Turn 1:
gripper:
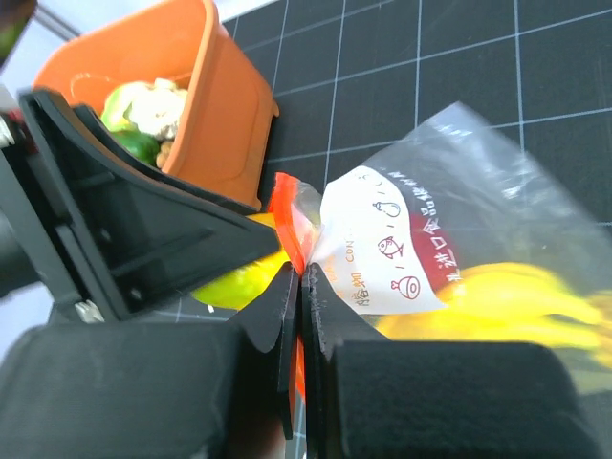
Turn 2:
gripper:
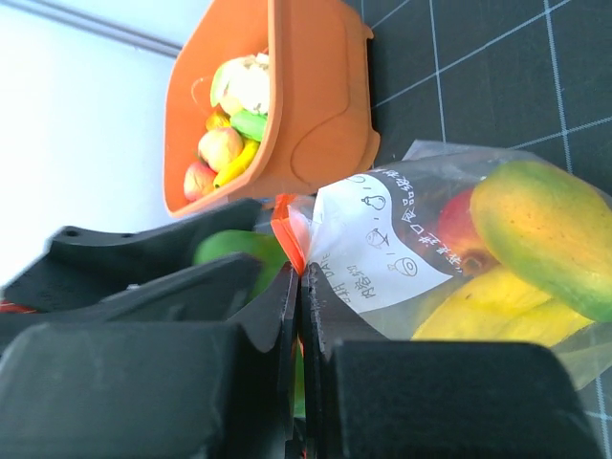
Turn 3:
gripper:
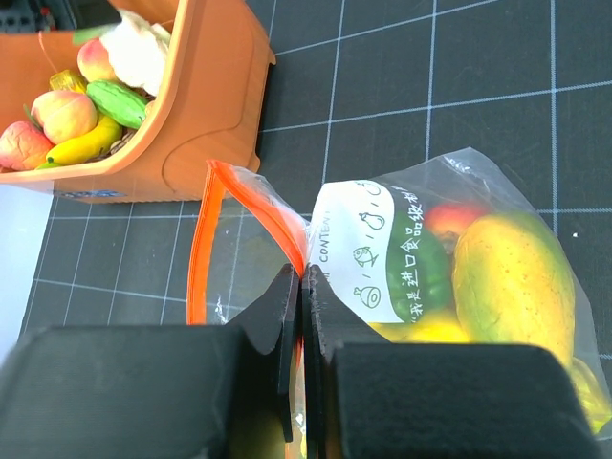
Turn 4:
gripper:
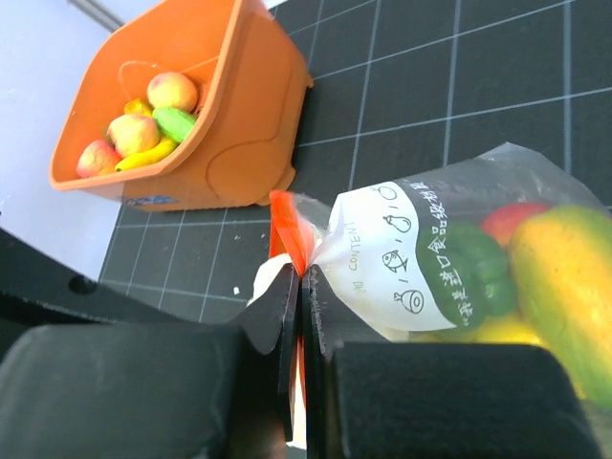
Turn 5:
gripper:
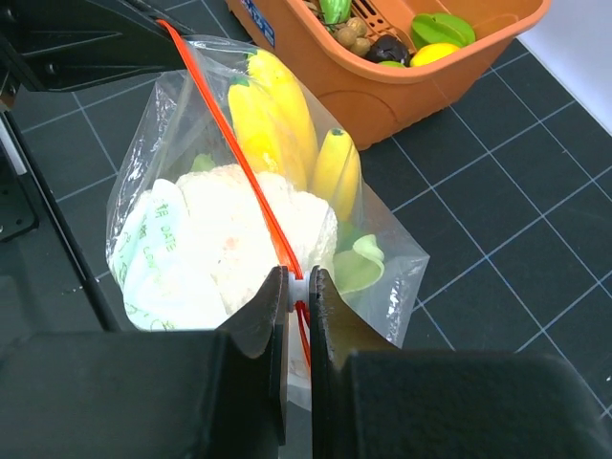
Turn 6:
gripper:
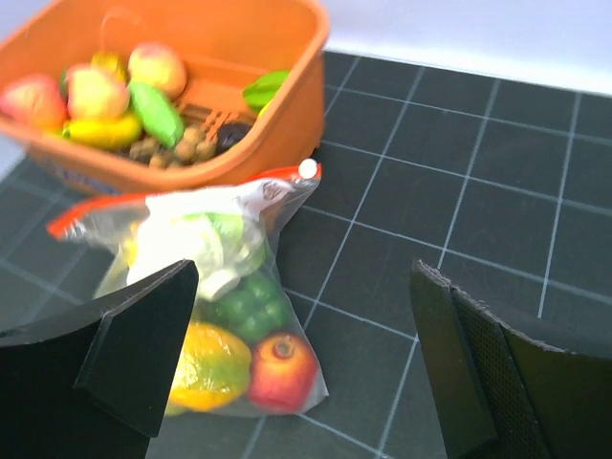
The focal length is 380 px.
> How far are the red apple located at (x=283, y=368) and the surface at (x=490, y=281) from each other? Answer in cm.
23.6 cm
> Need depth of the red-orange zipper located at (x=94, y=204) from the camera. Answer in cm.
34.6 cm
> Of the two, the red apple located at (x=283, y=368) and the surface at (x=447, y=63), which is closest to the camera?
The red apple located at (x=283, y=368)
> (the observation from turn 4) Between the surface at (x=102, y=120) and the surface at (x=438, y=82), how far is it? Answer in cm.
53.6 cm
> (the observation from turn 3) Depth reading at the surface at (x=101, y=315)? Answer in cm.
52.8 cm
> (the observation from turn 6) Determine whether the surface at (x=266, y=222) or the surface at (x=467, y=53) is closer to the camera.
The surface at (x=266, y=222)
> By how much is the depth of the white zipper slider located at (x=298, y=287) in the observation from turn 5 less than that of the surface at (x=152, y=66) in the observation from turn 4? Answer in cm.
50.8 cm
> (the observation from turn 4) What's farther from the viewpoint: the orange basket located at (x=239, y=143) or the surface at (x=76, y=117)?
The surface at (x=76, y=117)
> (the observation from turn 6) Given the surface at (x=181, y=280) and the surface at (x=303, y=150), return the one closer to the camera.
The surface at (x=181, y=280)
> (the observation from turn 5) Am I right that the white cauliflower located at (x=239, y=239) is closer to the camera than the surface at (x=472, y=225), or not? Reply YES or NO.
YES
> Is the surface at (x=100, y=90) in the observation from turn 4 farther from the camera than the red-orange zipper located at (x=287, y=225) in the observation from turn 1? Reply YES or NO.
YES
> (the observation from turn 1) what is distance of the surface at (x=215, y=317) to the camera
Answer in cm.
47.9 cm
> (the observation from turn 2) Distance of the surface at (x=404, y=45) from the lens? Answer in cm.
43.9 cm
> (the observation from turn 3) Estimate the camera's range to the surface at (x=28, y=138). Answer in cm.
47.9 cm
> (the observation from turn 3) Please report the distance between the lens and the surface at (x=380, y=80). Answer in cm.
40.2 cm
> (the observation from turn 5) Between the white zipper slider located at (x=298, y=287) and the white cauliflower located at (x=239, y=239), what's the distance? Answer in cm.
4.1 cm
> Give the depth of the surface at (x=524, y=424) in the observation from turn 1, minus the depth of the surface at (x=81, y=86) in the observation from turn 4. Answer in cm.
-57.2 cm
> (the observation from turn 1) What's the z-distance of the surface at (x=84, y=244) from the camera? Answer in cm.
14.9 cm
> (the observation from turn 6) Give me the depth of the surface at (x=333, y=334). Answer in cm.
38.4 cm
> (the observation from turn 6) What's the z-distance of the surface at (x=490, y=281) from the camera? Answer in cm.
39.0 cm
